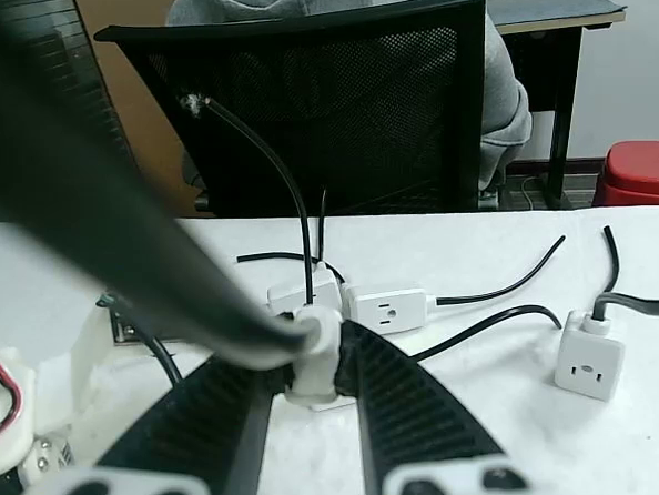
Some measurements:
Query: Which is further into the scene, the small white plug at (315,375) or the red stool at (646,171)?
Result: The red stool.
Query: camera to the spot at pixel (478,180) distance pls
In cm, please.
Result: 68.8 centimetres.
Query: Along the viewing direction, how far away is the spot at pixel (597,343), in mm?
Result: 249 millimetres.
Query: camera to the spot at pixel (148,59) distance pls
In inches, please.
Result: 25.6 inches.
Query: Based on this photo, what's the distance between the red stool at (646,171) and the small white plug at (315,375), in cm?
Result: 115.7 centimetres.
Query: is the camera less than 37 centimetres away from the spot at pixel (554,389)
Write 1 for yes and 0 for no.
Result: 1
